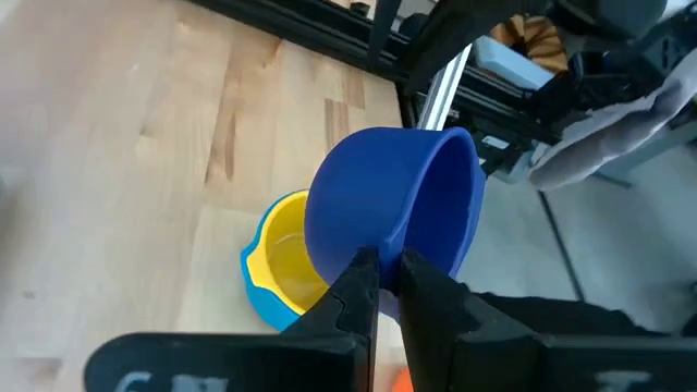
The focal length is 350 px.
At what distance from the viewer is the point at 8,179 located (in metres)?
0.19

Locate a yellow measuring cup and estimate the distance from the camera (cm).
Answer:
[285,253], 23.8 cm

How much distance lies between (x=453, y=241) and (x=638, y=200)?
11.336ft

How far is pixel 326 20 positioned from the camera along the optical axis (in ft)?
1.27

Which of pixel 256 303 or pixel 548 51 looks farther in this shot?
pixel 548 51

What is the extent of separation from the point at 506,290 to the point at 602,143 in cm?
82.2

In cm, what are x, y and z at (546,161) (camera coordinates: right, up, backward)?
(59.0, 11.5, -106.3)

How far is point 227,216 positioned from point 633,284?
262.9cm

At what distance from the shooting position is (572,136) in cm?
92.3

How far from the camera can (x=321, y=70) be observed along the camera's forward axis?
370 millimetres

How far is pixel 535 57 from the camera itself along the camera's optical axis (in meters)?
1.00

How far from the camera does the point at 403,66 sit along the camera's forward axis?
0.41m

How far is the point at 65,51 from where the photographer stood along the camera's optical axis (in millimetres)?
244

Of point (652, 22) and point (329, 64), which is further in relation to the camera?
point (329, 64)

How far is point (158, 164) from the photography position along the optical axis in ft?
0.78

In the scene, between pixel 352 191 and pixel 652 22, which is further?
pixel 652 22

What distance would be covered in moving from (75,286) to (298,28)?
0.29 meters

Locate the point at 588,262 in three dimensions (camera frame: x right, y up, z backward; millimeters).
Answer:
(1345, -359, -1983)
